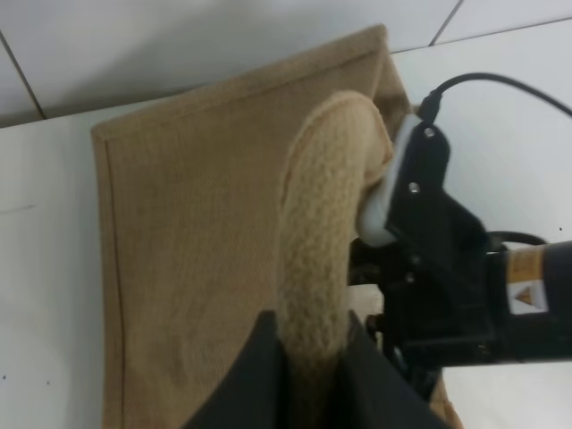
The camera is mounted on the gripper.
I'm trying to tell which is farther from the camera, the surface at <20, 305> or the surface at <466, 35>.

The surface at <466, 35>.

Please report the distance between the lens and the surface at <11, 155>.

45.2 centimetres.

How much more remote from the camera is the surface at <475, 68> than the surface at <136, 358>?

17.0 centimetres.

what is distance of the surface at <4, 395> to the camera

41.2 centimetres.

what is distance of the surface at <144, 319> to the camera

41.1 centimetres.

